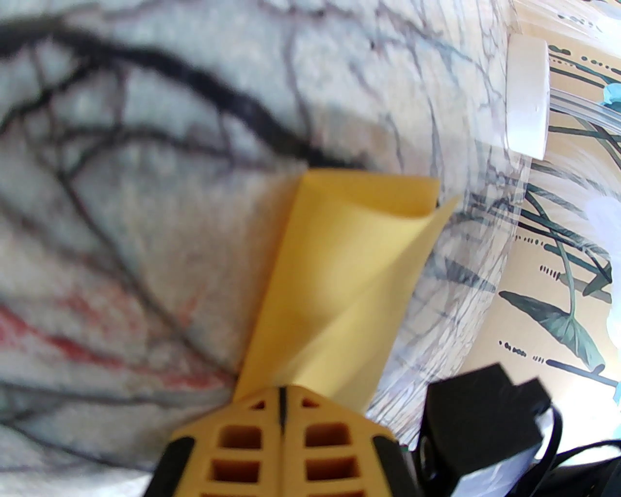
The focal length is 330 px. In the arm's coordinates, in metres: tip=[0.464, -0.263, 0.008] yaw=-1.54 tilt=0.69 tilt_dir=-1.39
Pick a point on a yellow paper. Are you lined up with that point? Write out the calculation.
Yellow paper: at (361, 235)
Spot straight below the gripper: (264, 388)
Offset right in the picture ≈ 0.029 m
Offset up in the picture ≈ 0.045 m
Picture right, in the arm's axes = (cos(yaw), sin(yaw)) = (cos(-1.54), sin(-1.54)) = (0.031, -1.000)
Picture up, in the arm's axes = (-sin(yaw), cos(yaw)) = (1.000, 0.031)
Move = offset right * picture right + offset up * picture up = 0.029 * (0.031, -1.000) + 0.045 * (1.000, 0.031) = (0.046, -0.028) m
Target = tip + move = (0.464, -0.263) + (0.046, -0.028) = (0.510, -0.291) m
Distance to move = sqrt(0.046^2 + (-0.028)^2) = 0.054 m
Lined up (within 0.02 m)? 0.054 >= 0.02, so no
